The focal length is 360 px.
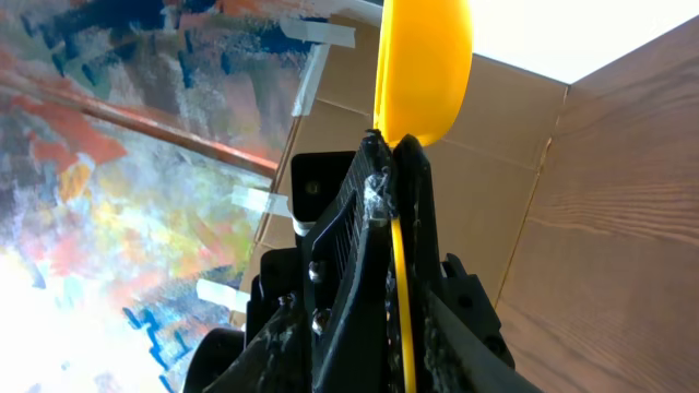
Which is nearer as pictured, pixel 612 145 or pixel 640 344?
pixel 640 344

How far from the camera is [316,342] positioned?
114 mm

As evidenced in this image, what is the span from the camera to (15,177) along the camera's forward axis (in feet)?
2.916

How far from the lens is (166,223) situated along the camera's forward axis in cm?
88.1

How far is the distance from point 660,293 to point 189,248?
0.894m

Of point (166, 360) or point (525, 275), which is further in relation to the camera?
point (166, 360)

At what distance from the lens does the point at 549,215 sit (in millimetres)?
738

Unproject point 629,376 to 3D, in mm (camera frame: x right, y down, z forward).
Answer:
(354, 226, 438)

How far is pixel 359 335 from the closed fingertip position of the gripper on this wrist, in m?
0.006

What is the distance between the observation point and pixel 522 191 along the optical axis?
2.777 ft

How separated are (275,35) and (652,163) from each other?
802 millimetres

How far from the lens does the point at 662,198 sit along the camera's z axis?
476 mm

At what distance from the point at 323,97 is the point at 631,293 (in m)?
0.700

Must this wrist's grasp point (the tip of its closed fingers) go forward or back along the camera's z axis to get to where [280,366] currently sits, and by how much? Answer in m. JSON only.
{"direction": "back", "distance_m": 0.019}

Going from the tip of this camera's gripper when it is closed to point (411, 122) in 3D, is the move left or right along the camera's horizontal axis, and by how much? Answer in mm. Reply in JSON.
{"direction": "right", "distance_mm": 21}

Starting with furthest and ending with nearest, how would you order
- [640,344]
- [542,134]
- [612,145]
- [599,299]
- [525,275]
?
[542,134] → [525,275] → [612,145] → [599,299] → [640,344]

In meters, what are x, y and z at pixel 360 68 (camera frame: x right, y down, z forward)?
(0.036, -0.310, 0.869)

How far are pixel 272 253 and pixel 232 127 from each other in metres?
0.789

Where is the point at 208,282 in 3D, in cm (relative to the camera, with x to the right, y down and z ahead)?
(-34.1, 21.6, 87.3)

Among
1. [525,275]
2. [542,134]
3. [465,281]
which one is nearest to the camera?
[465,281]

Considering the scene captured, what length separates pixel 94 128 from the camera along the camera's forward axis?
888mm

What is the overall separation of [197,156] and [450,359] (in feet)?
3.000

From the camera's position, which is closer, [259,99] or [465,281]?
[465,281]

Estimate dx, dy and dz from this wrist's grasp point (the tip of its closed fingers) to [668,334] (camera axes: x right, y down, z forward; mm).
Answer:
(374, 127, 313)

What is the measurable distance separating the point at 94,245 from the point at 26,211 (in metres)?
0.194

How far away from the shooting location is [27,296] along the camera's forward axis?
2.904 ft

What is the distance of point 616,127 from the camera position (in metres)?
0.620
